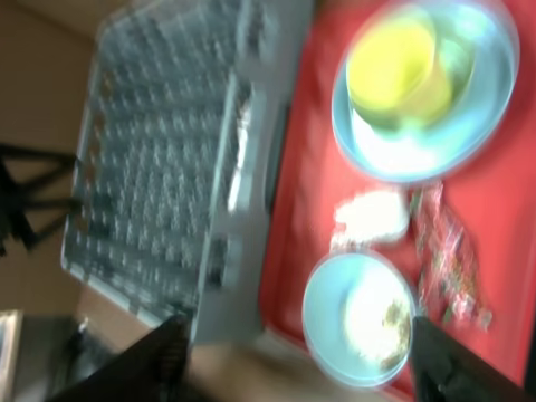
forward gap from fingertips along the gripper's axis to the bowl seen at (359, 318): 21.3 centimeters.
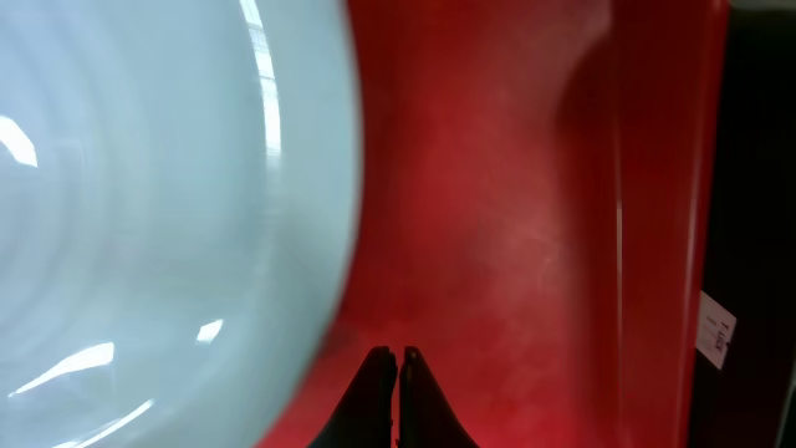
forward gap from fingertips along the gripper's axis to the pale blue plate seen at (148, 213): 1.2 centimeters.
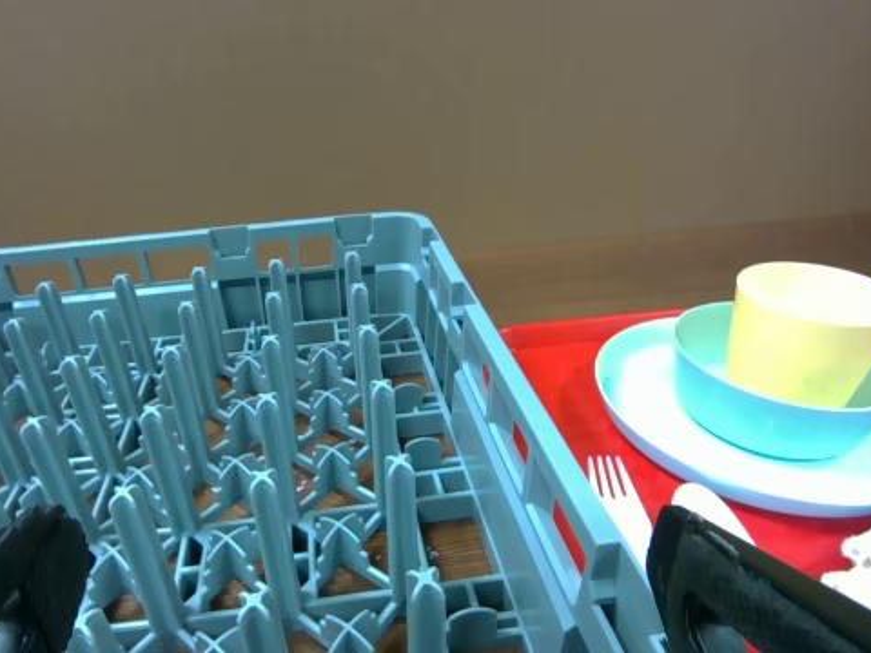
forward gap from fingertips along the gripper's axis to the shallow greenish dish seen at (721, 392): 20.9 centimeters.
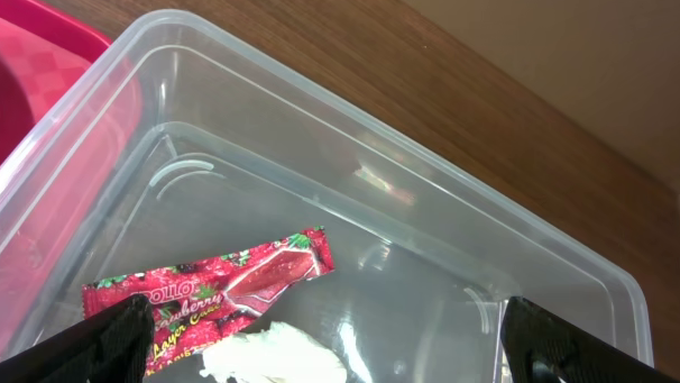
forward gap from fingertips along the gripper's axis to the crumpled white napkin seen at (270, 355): 6.4 centimeters.
